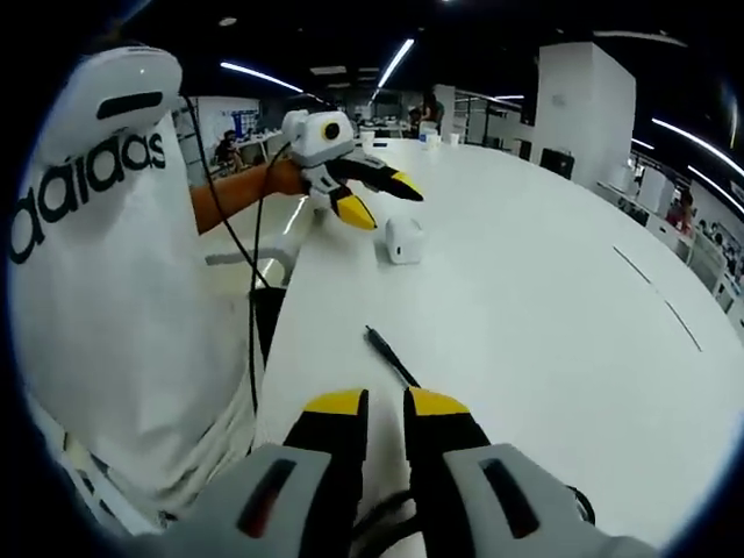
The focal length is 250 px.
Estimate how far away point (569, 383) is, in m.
0.139
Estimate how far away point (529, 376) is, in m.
0.149
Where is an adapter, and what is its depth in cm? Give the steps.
Position in the image: (402, 238)
Edge pixels: (400, 265), (406, 217)
Size in the image = √((406 − 400)² + (265 − 217)²) = 48 px
Physical size ≈ 5.0 cm
Distance = focal length × physical size / size in the image = 250 × 5.0 / 48 = 26.0 cm
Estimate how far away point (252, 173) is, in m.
0.326
